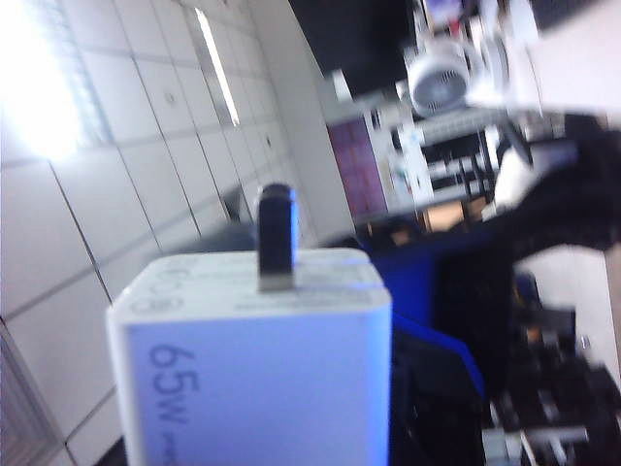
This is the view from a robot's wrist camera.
Prompt: Kindly provide the distance between the spot at pixel <370, 131> and the spot at pixel <287, 347>. (Unit: meters) Leave out the unit.
Response: 5.38

Prompt: If I'm looking through this camera, how far away is the spot at pixel <370, 131>, in meters? Leave out the unit.
Response: 5.28

Prompt: From the camera, how far is the spot at pixel <63, 69>, in meters? Leave out the unit.
Response: 2.25

Prompt: Determine whether the spot at pixel <52, 233> is positioned farther from the camera than the spot at pixel <287, 347>.
Response: Yes

